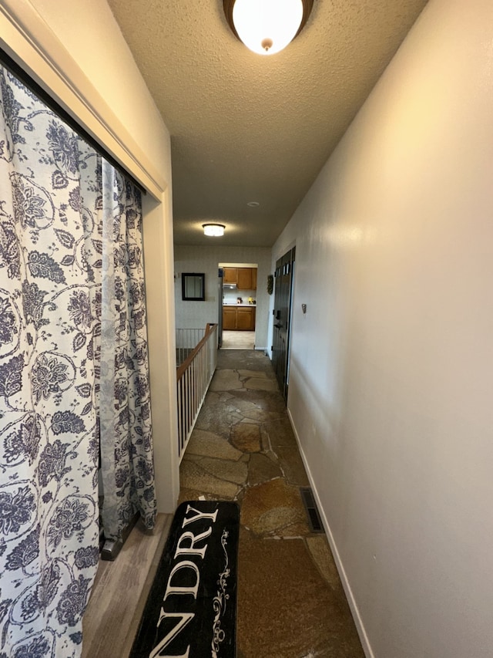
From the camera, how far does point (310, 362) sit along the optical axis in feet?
7.07

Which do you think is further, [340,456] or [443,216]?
[340,456]

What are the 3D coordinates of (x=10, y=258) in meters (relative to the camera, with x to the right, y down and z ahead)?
(-0.57, -0.17, 0.60)

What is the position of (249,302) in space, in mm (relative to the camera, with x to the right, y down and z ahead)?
(123, -957, 8812)

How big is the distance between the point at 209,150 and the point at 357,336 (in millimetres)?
1537

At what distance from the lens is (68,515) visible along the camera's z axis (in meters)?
0.89

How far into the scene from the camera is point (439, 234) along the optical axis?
0.73 meters

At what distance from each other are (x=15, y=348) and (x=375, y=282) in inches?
49.6

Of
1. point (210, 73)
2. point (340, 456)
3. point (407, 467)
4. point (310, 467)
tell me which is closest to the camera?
point (407, 467)

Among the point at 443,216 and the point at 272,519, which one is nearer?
the point at 443,216

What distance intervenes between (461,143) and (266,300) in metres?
5.22

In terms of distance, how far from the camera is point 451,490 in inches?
25.9

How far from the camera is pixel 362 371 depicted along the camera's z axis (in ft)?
3.89

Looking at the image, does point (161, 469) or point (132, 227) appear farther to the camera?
point (161, 469)

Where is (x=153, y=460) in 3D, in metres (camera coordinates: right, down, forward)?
(-0.59, 0.83, 1.58)

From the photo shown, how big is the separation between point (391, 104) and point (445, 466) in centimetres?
130

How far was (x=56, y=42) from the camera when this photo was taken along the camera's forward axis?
0.57 m

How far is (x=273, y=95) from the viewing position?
118 centimetres

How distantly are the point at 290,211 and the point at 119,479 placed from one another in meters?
3.08

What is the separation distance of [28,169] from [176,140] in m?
1.15

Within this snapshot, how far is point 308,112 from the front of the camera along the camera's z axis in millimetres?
1290

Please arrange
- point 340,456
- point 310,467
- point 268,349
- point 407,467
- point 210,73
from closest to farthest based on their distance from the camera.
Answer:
point 407,467 < point 210,73 < point 340,456 < point 310,467 < point 268,349

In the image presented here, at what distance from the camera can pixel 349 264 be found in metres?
1.38
